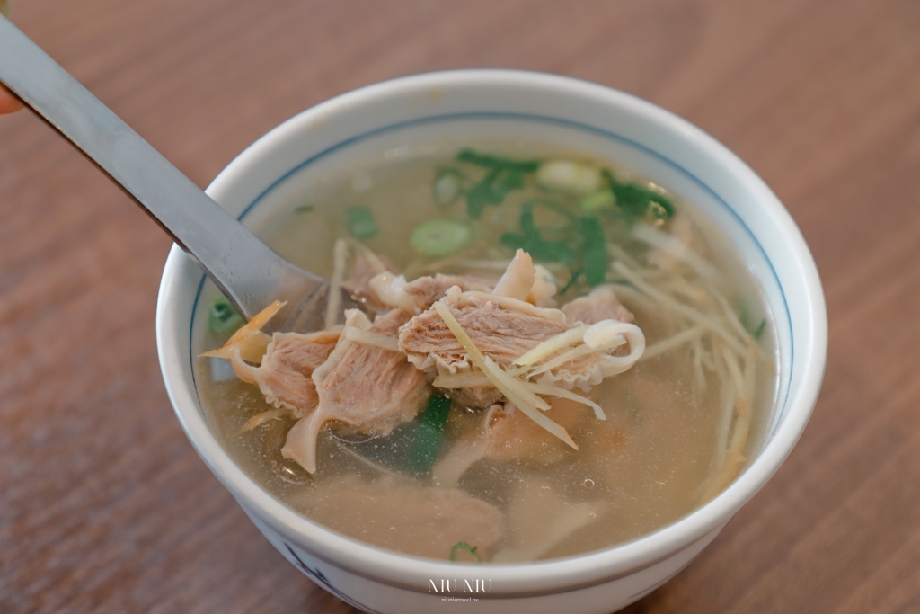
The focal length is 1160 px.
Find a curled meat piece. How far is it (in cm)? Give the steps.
Location: (515, 345)
Edge pixels: (399, 340), (644, 349)
Size in pixels = sqrt((644 - 399)**2 + (349 - 340)**2) = 245 px
Physical size ~ 4.4 cm
Depth = focal length * physical size / size in pixels = 1160 * 4.4 / 245 = 20.8 cm
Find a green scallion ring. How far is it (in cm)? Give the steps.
Location: (439, 236)
Edge pixels: (409, 241), (472, 232)
Size in pixels = sqrt((472 - 409)**2 + (241 - 232)**2) = 64 px
Physical size ~ 1.3 cm
Depth = focal length * physical size / size in pixels = 1160 * 1.3 / 64 = 23.6 cm
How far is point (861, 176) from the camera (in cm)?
27.4
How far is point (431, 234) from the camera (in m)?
0.24
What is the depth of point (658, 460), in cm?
20.7
